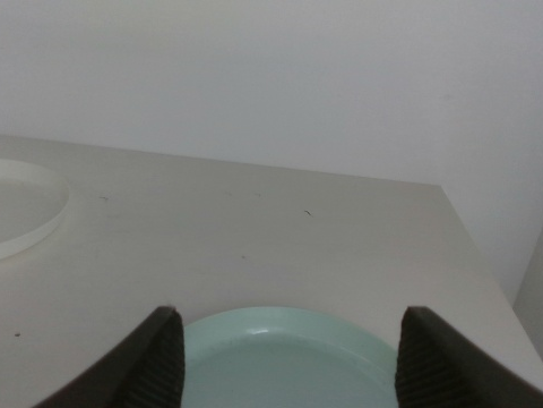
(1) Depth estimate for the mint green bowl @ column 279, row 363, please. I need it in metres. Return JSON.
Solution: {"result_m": 0.340}
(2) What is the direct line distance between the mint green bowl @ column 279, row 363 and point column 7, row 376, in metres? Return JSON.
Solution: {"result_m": 0.170}
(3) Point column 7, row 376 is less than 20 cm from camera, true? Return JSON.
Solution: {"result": false}
